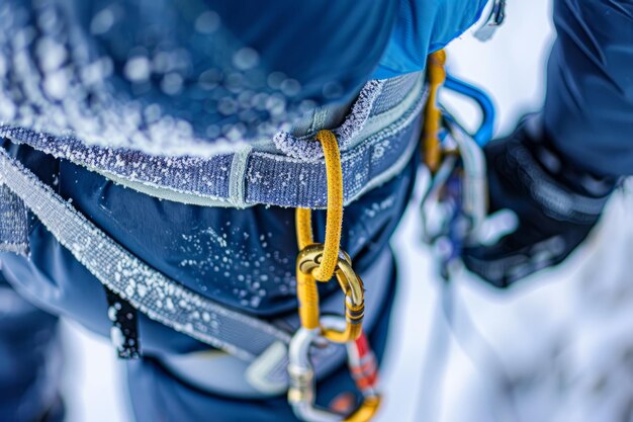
Straight-line distance, the dark glove at pixel (536, 204) to the glove cuff at pixel (556, 177): 4.1 cm.
The depth at the yellow carabiner at pixel (311, 293) is 88.7 cm.
The dark glove at pixel (536, 204) appears at a camera distance of 111.1 cm.
The depth at the glove cuff at pixel (556, 177) is 108.4 cm.
Of the spot at pixel (553, 241) and the spot at pixel (222, 90), the more distant from the viewpoint is the spot at pixel (553, 241).
The nearer to the camera, of the spot at pixel (160, 19) and the spot at pixel (498, 236), is the spot at pixel (160, 19).
From where the picture was taken, the blue carabiner at pixel (482, 104) is about 99.8 cm away.
